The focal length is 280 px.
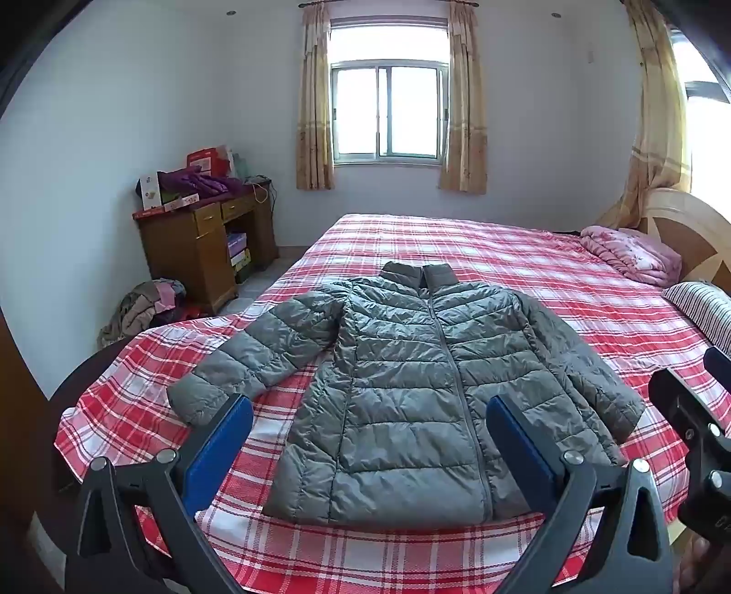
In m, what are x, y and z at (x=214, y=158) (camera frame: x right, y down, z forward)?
(-1.234, -1.275, 1.798)

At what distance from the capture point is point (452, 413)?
39.2 cm

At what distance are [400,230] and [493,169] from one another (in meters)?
1.428

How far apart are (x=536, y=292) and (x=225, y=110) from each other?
2906 millimetres

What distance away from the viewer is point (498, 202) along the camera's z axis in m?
2.140

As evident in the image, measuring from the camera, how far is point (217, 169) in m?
1.871

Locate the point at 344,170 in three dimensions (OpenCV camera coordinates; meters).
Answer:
(-0.188, -1.242, 2.206)

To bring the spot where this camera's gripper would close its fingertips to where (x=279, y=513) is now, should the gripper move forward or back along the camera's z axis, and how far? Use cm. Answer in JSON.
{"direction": "forward", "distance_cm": 12.4}

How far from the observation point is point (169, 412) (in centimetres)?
37.8

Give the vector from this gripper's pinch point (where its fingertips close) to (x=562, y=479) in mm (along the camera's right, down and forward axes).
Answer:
(61, 16, -70)

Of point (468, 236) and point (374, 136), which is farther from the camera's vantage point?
point (374, 136)

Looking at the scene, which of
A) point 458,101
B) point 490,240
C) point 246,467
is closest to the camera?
point 246,467

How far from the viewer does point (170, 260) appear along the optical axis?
60.33 inches

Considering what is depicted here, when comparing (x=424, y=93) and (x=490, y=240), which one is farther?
(x=424, y=93)

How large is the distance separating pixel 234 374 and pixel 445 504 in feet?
1.218

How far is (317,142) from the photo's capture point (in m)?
2.012

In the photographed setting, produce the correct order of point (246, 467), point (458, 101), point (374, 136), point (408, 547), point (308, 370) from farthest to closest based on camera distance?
point (374, 136)
point (458, 101)
point (308, 370)
point (246, 467)
point (408, 547)

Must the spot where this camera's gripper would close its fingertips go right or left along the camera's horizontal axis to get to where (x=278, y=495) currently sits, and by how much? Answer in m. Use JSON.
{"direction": "left", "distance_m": 0.101}

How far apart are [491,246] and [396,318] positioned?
0.780m

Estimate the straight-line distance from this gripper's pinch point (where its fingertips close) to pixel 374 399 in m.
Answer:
0.294

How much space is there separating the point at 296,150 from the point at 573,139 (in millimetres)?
2510

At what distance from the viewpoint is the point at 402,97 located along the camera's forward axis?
6.174 ft

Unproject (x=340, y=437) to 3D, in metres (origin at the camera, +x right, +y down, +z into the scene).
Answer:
(-0.035, 0.165, 0.358)

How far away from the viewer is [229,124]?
200.6 cm

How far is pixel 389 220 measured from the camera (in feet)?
4.857

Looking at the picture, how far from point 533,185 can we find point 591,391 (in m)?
2.307

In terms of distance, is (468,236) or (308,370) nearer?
(308,370)
